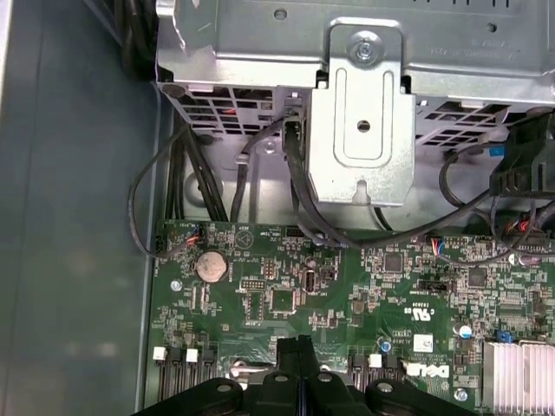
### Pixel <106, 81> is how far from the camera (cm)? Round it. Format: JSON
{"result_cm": 16}

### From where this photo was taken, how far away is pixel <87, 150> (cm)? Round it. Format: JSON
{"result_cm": 15}

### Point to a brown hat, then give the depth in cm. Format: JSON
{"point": null, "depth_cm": null}

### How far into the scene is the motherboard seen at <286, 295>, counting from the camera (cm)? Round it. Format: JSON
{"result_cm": 23}

